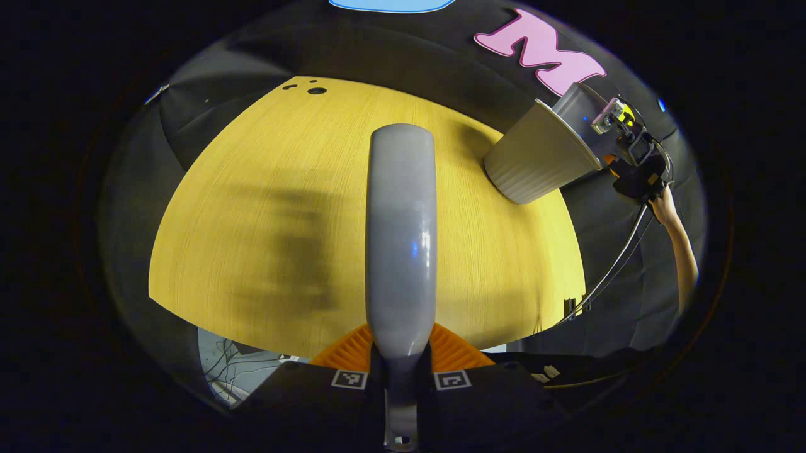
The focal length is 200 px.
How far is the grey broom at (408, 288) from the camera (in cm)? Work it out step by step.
True size ≈ 3.7 cm
Edge pixels: (366, 288), (436, 288)
Size in the image = 436 - 366 = 70 px
Distance = focal length * true size / size in the image = 200 * 3.7 / 70 = 10.6 cm
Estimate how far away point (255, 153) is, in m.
0.221
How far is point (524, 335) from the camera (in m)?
0.279
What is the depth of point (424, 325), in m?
0.098
